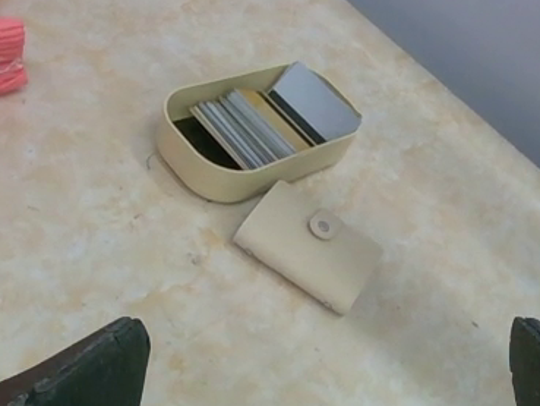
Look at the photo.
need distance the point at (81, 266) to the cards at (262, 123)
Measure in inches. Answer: about 7.8 in
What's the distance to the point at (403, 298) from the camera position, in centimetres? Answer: about 52.3 cm
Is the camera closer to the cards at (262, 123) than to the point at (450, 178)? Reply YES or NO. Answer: YES
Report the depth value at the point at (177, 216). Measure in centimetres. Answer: about 50.0 cm
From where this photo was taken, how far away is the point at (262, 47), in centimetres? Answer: about 69.7 cm
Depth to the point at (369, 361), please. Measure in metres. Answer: about 0.468 m
